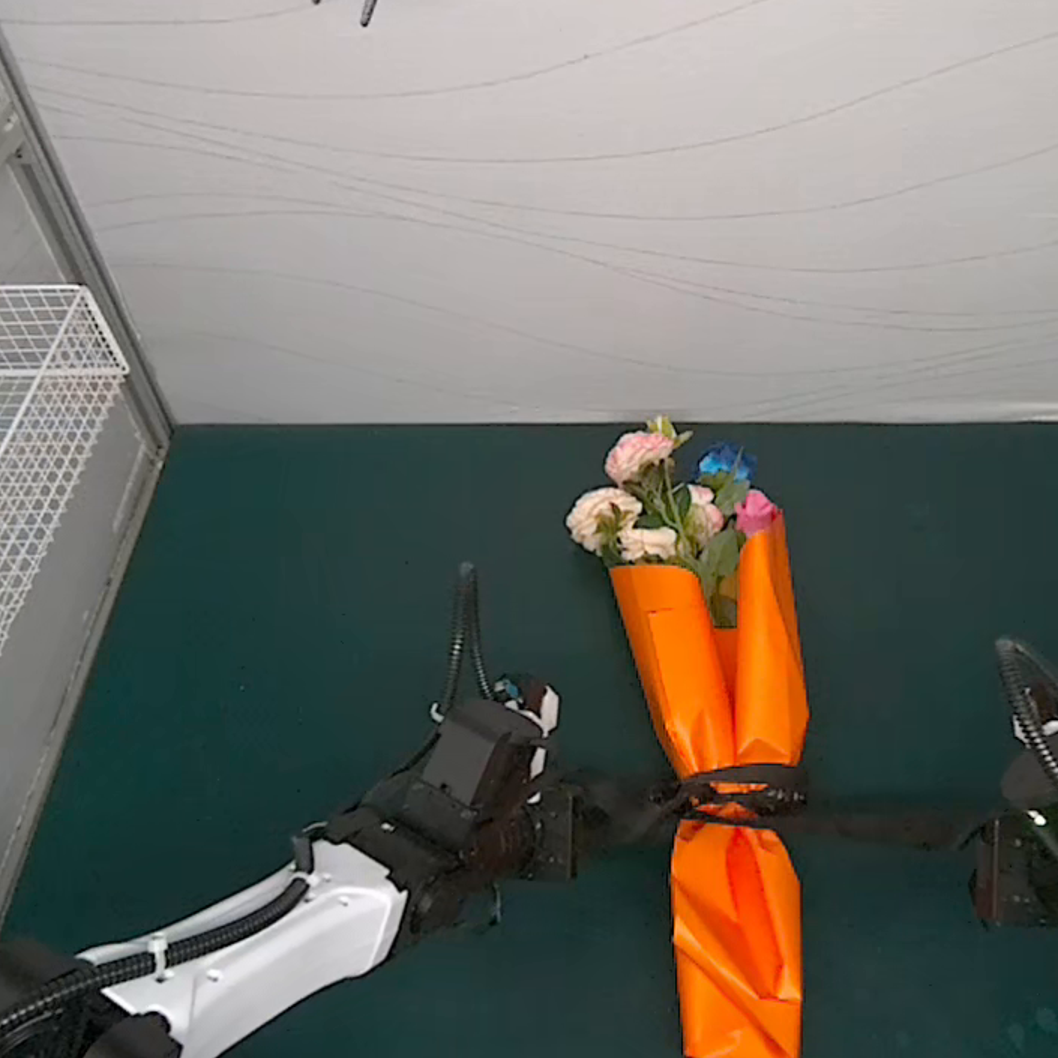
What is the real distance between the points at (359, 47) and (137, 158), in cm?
24.4
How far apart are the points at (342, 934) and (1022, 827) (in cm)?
35.5
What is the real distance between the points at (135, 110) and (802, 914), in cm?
89.0
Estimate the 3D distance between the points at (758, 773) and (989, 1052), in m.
0.266
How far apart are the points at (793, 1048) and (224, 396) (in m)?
0.894
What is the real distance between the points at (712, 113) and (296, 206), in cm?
40.1
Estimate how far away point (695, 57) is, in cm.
93.5
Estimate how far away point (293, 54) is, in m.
0.936
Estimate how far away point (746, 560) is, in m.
0.952
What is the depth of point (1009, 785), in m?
0.578
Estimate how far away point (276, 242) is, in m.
1.062
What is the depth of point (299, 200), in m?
1.039
